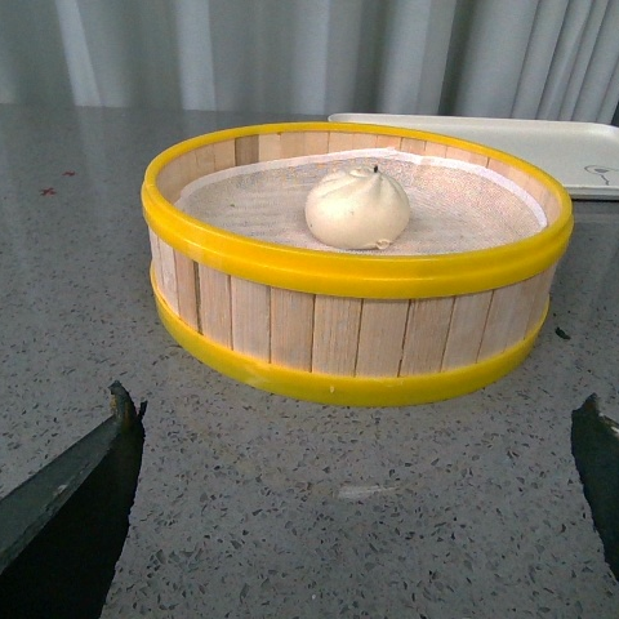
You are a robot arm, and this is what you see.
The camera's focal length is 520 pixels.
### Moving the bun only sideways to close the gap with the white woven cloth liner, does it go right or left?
Left.

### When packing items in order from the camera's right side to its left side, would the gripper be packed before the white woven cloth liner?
Yes.

